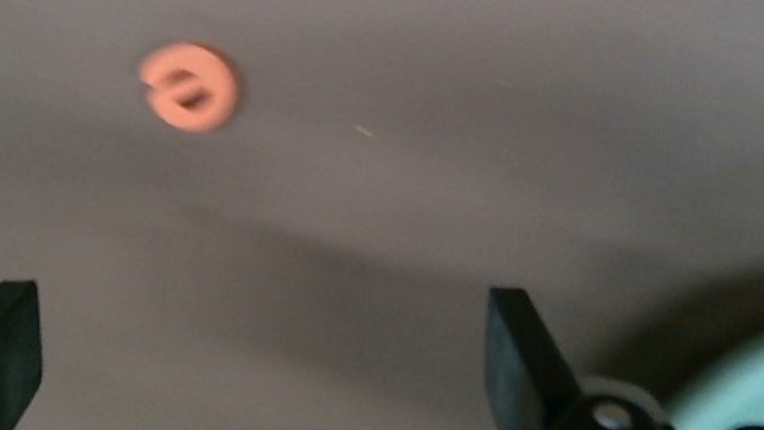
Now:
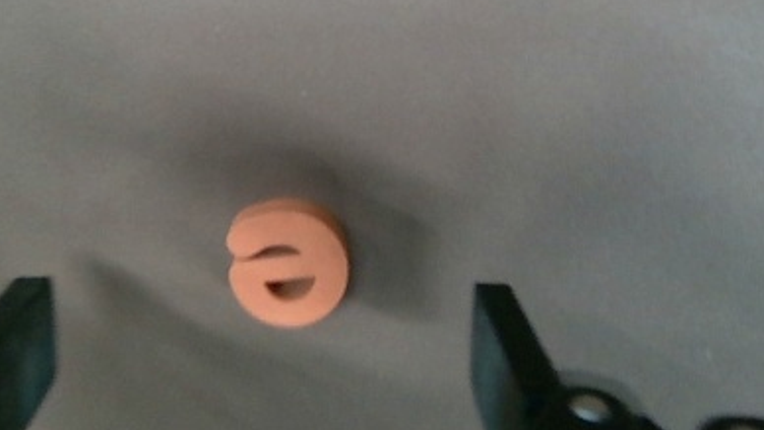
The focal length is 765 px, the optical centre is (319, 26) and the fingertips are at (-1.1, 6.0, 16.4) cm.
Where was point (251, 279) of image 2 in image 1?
[167, 103]
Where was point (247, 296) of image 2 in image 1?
[163, 111]
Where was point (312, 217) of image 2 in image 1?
[206, 51]
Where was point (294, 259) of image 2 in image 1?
[195, 82]
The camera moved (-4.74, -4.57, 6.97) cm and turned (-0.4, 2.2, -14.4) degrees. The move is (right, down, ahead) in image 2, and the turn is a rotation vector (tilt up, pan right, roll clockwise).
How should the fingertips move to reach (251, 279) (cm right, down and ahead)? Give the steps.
Same point in image 1: (167, 103)
Lens distortion: small
With the camera's turn undone = (167, 103) rotated by (0.4, -2.2, 14.4) degrees = (123, 54)
Shift in y = 54 - 279 = -225 px
Pixels from centre = 54 - 26 = 28 px
Depth = (focal length * move down - pixels from centre * move ahead) / shift = (765 * (-4.57) - 28 * 6.97) / (-225) = (-3496.05 - 195.16) / (-225) = -3691.21 / (-225) = 16.4 cm
Right of the camera = (x - centre x) * depth / focal length = (251 - 319) * 16.4 / 765 = -1.5 cm
Down from the camera = (y - centre y) * depth / focal length = (279 - 26) * 16.4 / 765 = 5.4 cm
From the fingertips = (right, down, depth) - fingertips = (-1.5, 5.4, 16.4) - (-1.1, 6.0, 16.4) = (-0.4, -0.6, 0.0) cm
Would closing now pinch that exact spot? yes
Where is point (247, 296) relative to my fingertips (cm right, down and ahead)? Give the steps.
Same point in image 1: (163, 111)
Lens distortion: small
With the camera's turn undone = (163, 111) rotated by (0.4, -2.2, 14.4) degrees = (117, 61)
Shift in y = 61 - 296 = -235 px
Pixels from centre = 61 - 26 = 35 px
Depth = (focal length * move down - pixels from centre * move ahead) / shift = (765 * (-4.57) - 35 * 6.97) / (-235) = (-3496.05 - 243.95) / (-235) = -3740 / (-235) = 15.9 cm
Right of the camera = (x - centre x) * depth / focal length = (247 - 319) * 15.9 / 765 = -1.5 cm
Down from the camera = (y - centre y) * depth / focal length = (296 - 26) * 15.9 / 765 = 5.6 cm
From the fingertips = (right, down, depth) - fingertips = (-1.5, 5.6, 15.9) - (-1.1, 6.0, 16.4) = (-0.4, -0.4, -0.5) cm
Would closing now pinch that exact spot? yes
